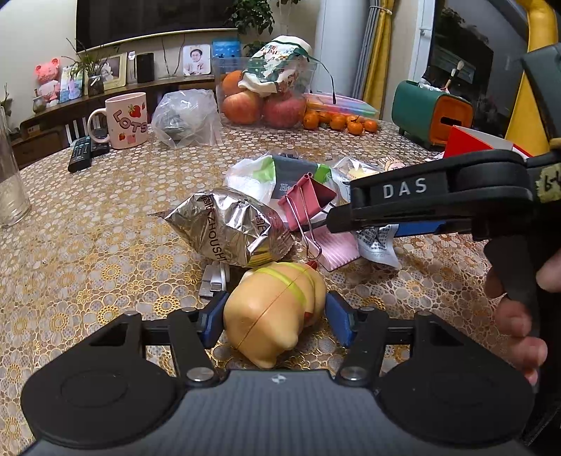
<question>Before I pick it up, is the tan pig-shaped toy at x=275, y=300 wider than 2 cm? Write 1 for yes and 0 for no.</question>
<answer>1</answer>
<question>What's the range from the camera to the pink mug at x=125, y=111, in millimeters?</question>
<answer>It's about 371 mm away.</answer>
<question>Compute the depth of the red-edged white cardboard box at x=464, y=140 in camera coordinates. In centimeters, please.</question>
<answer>Depth: 27.6 cm.</answer>
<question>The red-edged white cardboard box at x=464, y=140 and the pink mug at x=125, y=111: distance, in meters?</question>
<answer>I'd say 0.539 m.</answer>
